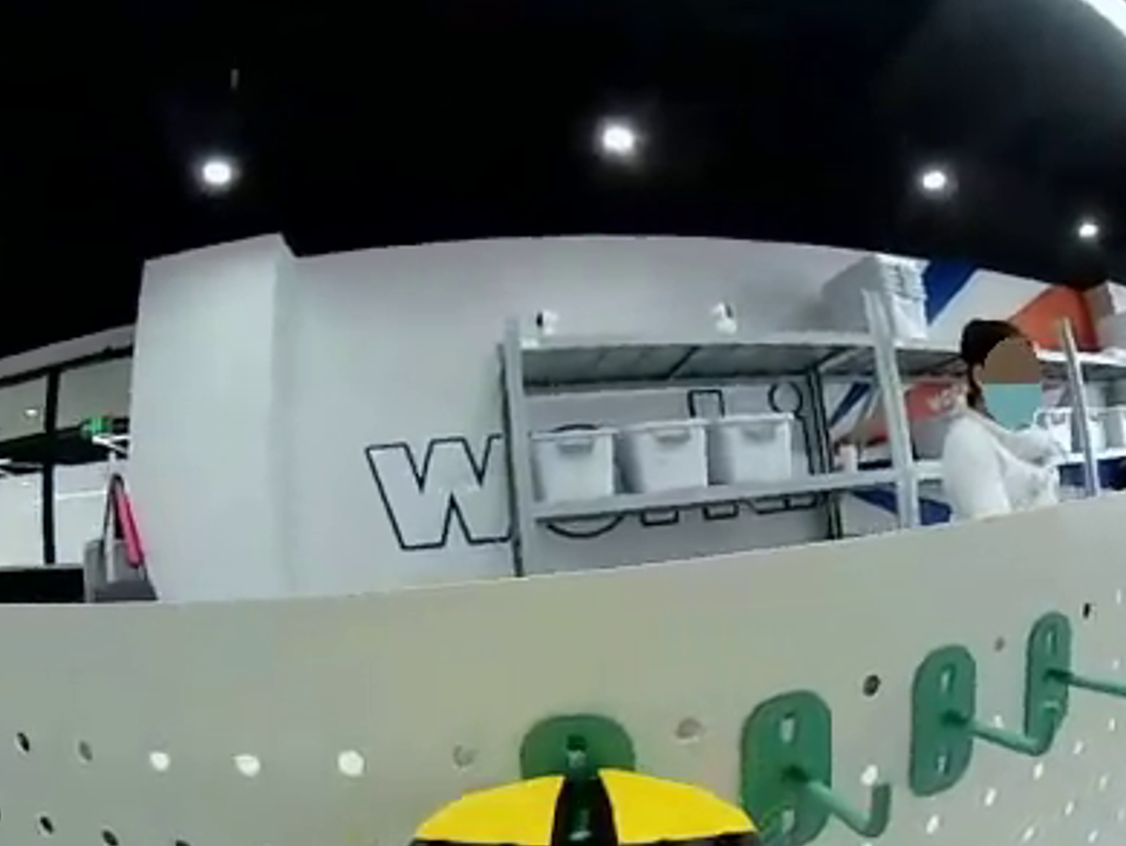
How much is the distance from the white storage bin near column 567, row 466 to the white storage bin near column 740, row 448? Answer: 61.4 cm
